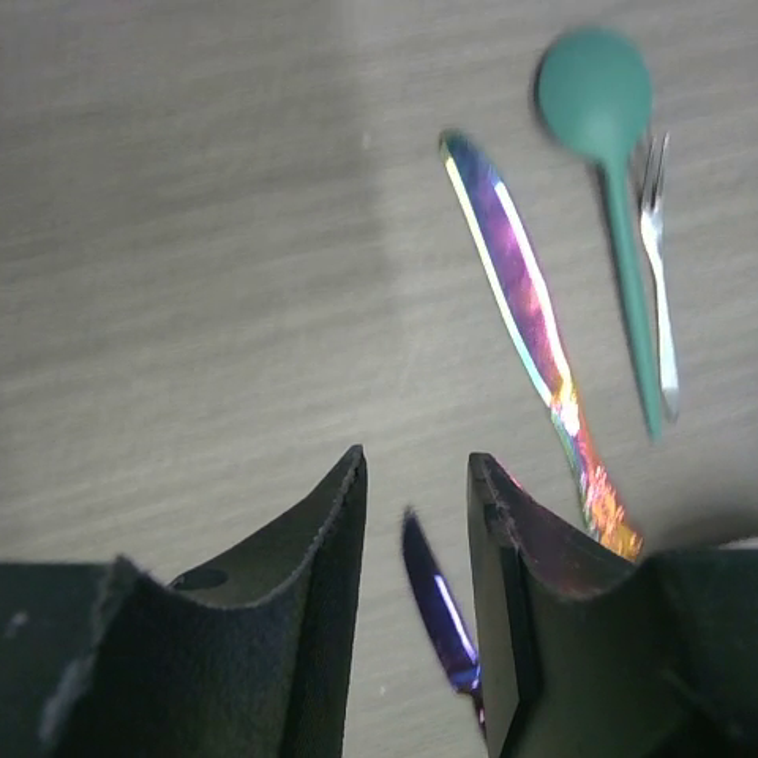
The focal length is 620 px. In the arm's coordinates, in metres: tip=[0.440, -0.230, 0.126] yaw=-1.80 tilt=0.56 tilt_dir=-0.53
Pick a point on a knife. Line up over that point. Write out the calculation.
Knife: at (495, 228)
Going straight down, the gripper lands at: (373, 338)
Gap right in the picture ≈ 0.047 m
Gap up in the picture ≈ 0.043 m
Picture right, in the arm's axes = (cos(yaw), sin(yaw)) = (cos(-1.80), sin(-1.80)) = (-0.227, -0.974)
Picture up, in the arm's axes = (-sin(yaw), cos(yaw)) = (0.974, -0.227)
Move = gap right × picture right + gap up × picture up = 0.047 × (-0.227, -0.974) + 0.043 × (0.974, -0.227) = (0.031, -0.056) m
Goal = tip + move = (0.440, -0.230) + (0.031, -0.056) = (0.471, -0.286) m
Length of the move = √(0.031² + (-0.056)²) = 0.064 m
Lined up already (within 0.02 m)? 0.064 ≥ 0.02, so no
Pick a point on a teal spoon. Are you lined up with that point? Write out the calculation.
Teal spoon: at (594, 87)
Going straight down, the gripper lands at: (373, 338)
Gap right in the picture ≈ 0.082 m
Gap up in the picture ≈ 0.094 m
Picture right, in the arm's axes = (cos(yaw), sin(yaw)) = (cos(-1.80), sin(-1.80)) = (-0.227, -0.974)
Picture up, in the arm's axes = (-sin(yaw), cos(yaw)) = (0.974, -0.227)
Move = gap right × picture right + gap up × picture up = 0.082 × (-0.227, -0.974) + 0.094 × (0.974, -0.227) = (0.073, -0.101) m
Goal = tip + move = (0.440, -0.230) + (0.073, -0.101) = (0.513, -0.331) m
Length of the move = √(0.073² + (-0.101)²) = 0.125 m
Lined up (within 0.02 m)? 0.125 ≥ 0.02, so no
